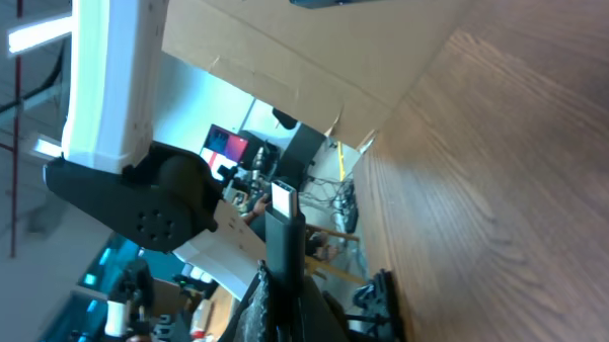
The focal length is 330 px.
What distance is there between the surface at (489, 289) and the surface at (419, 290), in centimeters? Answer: Roughly 12.4 cm
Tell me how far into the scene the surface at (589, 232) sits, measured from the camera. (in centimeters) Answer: Roughly 32.3 cm
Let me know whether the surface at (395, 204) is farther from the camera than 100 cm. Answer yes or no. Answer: No
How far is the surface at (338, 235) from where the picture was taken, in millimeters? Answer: Roughly 2536 mm
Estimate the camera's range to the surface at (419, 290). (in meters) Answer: Roughly 0.501 m
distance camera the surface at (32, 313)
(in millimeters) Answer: Roughly 4104 mm
